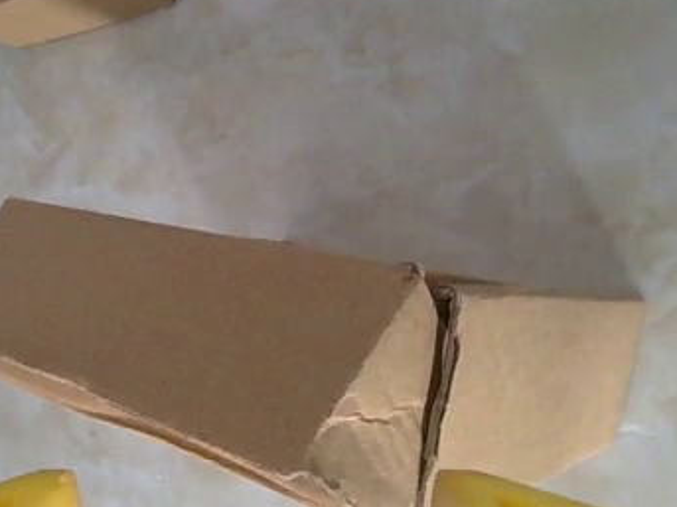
Along the camera's viewing axis, the box at (192, 336) is 0.159 m out.
Measured point to point, the box at (192, 336) and the surface at (541, 332) are 0.086 m apart.
By my estimate, the surface at (168, 93) is 0.410 m from the camera.
The Euclidean distance from the surface at (168, 93) to the surface at (634, 421) measures 0.273 m.
The camera sees the surface at (500, 363) at a depth of 0.176 m.
